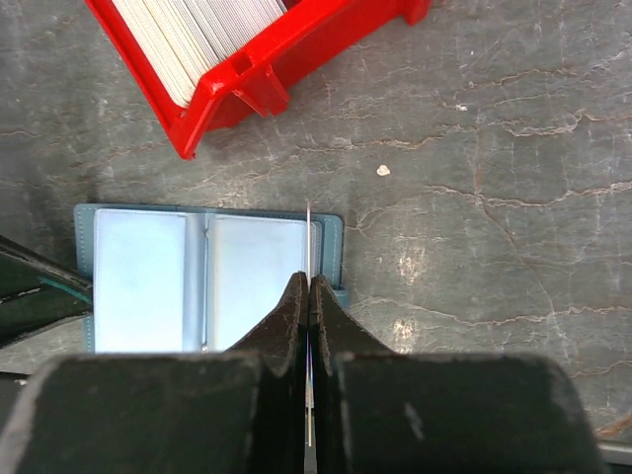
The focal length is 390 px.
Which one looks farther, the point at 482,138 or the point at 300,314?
the point at 482,138

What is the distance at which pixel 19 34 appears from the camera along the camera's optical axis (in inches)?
9.26

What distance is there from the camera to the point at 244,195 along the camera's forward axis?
23.3cm

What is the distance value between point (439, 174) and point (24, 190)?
260 millimetres

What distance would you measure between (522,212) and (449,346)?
89 mm

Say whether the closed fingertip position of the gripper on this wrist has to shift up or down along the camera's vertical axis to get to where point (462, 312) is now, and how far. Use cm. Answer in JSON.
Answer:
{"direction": "down", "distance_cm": 2.6}

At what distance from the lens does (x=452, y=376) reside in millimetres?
33

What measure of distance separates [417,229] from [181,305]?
5.77 inches

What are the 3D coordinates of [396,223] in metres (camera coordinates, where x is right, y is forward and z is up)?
(0.048, 0.227, 0.009)

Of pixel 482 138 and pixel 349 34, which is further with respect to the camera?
pixel 482 138

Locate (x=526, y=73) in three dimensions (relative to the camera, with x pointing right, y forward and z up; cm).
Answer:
(11.8, 21.2, 9.1)

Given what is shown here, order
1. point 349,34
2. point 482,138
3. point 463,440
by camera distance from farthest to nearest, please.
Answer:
point 482,138, point 349,34, point 463,440

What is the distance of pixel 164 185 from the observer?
237 mm

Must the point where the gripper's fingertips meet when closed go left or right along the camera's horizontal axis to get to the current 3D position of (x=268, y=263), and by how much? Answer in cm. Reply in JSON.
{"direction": "left", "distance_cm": 2.4}

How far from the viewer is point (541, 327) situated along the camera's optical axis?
226 millimetres

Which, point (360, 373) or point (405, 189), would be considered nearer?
point (360, 373)

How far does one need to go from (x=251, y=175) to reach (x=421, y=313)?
131 millimetres

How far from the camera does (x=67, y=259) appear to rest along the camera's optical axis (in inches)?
9.76

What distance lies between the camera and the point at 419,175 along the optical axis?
0.223m

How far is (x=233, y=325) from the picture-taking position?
0.752 feet

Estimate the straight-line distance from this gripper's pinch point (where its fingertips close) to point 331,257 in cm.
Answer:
8.3

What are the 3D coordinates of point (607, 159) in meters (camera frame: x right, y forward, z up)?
(0.163, 0.213, 0.044)

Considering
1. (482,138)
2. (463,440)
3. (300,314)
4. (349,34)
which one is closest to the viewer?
(463,440)

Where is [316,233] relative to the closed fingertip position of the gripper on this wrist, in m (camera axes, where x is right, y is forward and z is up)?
(0.003, 0.077, 0.020)

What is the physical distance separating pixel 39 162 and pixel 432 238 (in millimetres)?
249

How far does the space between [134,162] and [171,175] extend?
0.025 meters

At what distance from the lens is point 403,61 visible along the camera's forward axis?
21.7 centimetres
